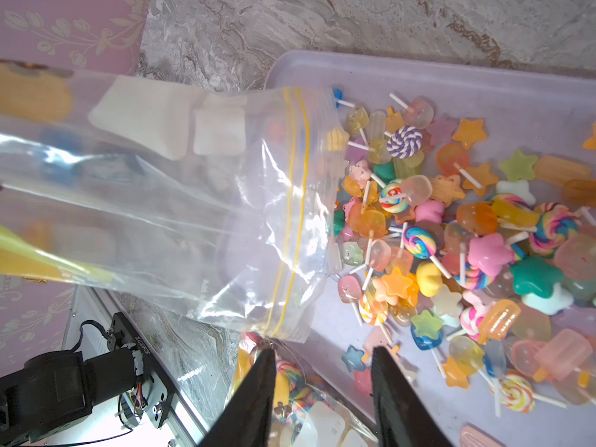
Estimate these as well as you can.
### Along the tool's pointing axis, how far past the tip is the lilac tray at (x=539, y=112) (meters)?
~0.122 m

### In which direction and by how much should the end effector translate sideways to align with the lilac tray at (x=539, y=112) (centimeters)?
14.9 cm right

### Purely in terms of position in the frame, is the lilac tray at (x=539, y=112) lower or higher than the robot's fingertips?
higher

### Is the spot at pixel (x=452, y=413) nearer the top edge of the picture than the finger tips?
no

